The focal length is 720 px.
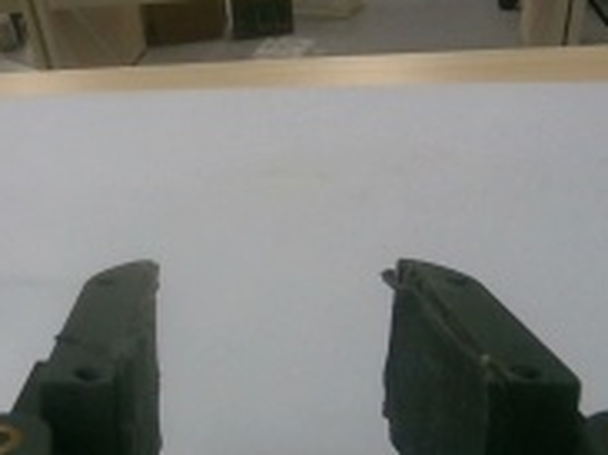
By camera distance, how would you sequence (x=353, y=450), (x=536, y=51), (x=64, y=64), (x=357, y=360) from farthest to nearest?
(x=64, y=64) > (x=536, y=51) > (x=357, y=360) > (x=353, y=450)

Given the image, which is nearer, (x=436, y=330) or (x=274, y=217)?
(x=436, y=330)

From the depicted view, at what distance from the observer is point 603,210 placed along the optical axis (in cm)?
29.5

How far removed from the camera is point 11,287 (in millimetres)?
279

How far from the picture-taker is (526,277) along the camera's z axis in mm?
266

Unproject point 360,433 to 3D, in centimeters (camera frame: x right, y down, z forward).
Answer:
(1.6, 6.1, 21.3)

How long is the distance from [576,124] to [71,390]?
0.322 meters

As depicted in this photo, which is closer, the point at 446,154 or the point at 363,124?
the point at 446,154

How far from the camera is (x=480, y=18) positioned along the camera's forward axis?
2347mm

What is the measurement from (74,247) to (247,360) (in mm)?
105

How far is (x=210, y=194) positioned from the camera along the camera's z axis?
1.065 feet

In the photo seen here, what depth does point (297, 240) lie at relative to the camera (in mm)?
292

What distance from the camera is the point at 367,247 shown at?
0.286 m

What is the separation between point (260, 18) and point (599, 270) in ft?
7.301

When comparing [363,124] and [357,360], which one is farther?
[363,124]

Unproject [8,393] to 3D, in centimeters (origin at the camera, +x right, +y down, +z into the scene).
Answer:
(-10.0, 5.6, 23.1)

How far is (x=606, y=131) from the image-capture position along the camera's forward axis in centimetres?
34.3

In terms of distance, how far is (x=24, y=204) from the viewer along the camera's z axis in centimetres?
33.0

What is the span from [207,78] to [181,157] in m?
0.142

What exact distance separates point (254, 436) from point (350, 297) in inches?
2.73

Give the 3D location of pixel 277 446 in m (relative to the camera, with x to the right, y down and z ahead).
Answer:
(-0.008, 0.065, 0.210)

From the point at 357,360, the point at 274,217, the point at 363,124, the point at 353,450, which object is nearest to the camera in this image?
the point at 353,450

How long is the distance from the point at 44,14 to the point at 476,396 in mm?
1859
